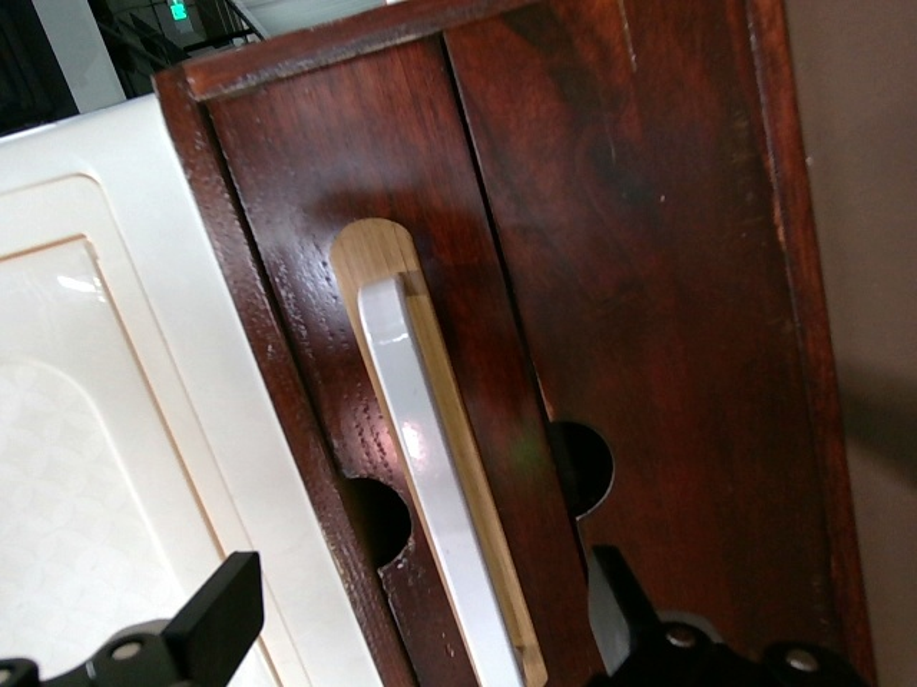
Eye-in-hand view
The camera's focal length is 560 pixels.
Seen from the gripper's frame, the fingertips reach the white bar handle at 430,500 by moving 0 cm to the right, 0 cm up and 2 cm forward.
